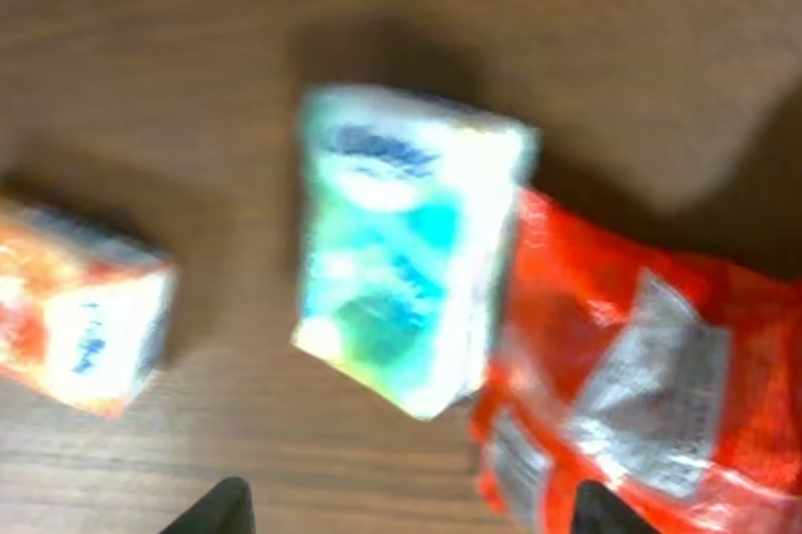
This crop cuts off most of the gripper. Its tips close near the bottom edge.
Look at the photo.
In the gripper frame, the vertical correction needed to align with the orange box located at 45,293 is 20 mm down.
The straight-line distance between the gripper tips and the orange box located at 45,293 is 160 mm.
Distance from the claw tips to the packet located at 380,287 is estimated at 77 mm.
